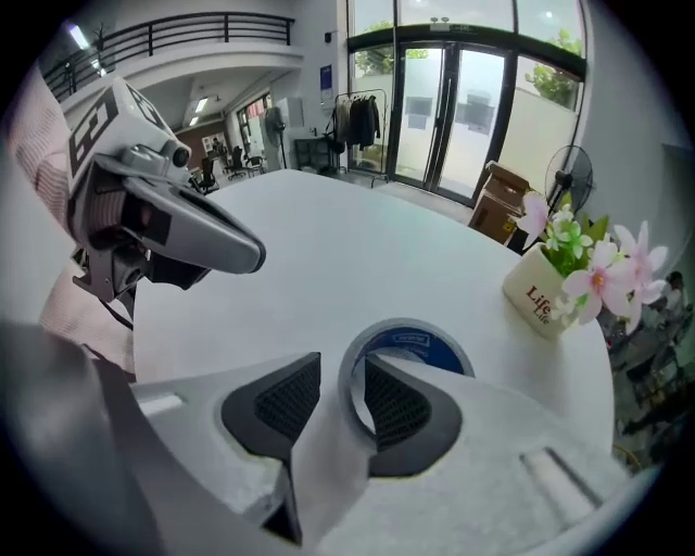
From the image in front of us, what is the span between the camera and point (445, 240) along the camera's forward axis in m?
0.29

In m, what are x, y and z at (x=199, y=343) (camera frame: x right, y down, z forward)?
(-0.178, 0.086, 0.154)

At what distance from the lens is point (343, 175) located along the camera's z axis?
9.713ft

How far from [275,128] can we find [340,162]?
4.612 ft

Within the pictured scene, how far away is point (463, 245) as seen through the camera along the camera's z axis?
276 millimetres

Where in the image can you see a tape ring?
[418, 340]

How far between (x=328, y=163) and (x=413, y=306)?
11.840 feet

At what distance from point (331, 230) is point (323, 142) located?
3421mm

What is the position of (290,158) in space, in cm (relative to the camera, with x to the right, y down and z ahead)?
(-111.4, -242.6, 292.0)

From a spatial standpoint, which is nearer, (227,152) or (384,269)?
(384,269)

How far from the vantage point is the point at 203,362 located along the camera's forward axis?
0.460ft

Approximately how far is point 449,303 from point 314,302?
6.84 inches

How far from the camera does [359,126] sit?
1.99 metres

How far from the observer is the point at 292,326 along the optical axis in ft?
0.58

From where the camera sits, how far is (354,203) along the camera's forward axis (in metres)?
0.39

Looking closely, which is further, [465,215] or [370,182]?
[370,182]

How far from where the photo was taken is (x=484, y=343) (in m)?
0.15
